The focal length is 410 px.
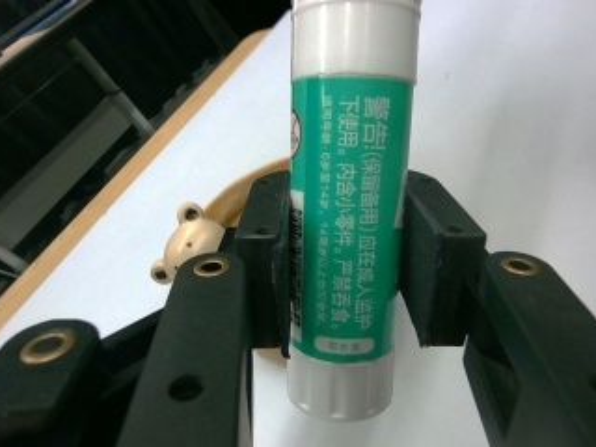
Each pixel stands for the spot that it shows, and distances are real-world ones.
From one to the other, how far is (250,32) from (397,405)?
1.464 meters

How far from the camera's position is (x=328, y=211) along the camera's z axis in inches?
3.49

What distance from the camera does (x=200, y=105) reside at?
0.554 m

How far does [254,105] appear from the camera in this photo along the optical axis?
0.446 meters

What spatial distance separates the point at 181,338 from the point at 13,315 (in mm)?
408

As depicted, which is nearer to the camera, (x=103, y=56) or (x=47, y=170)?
(x=47, y=170)

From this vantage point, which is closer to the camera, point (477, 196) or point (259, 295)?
point (259, 295)

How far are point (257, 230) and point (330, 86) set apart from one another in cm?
3.3

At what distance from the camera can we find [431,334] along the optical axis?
0.276ft

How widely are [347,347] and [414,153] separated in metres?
0.217

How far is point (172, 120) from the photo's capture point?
1.863 feet

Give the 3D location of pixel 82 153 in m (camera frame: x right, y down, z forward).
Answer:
(-0.903, -0.294, 1.725)

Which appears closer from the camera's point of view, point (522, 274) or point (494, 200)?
point (522, 274)

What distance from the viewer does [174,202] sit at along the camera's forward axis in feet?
1.264

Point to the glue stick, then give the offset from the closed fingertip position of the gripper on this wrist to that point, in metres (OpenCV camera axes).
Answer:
(345, 231), offset (0.002, 0.006, -0.019)

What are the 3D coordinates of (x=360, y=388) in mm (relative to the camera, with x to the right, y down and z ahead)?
(15, 40, 98)

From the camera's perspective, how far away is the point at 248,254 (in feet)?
0.260

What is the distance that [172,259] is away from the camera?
0.156 m
